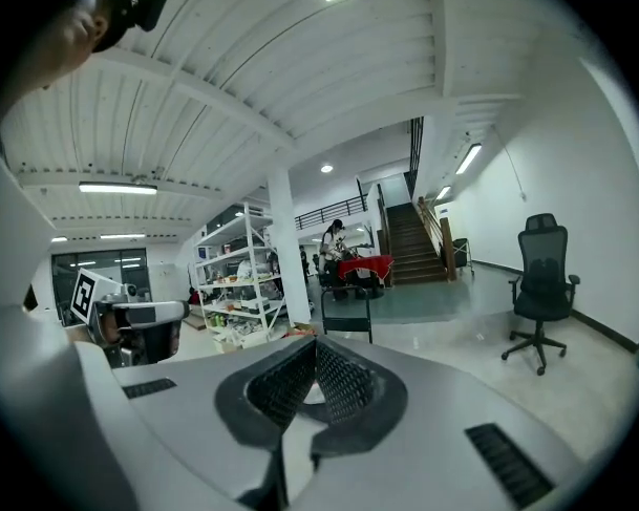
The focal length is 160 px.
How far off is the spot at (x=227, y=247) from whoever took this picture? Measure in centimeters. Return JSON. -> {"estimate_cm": 212}
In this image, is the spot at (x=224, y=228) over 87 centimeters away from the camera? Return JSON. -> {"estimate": true}
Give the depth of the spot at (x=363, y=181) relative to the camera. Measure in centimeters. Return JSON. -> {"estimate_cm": 798}
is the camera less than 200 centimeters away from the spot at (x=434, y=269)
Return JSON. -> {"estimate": false}
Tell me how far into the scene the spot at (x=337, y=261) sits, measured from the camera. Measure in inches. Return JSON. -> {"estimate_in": 120}
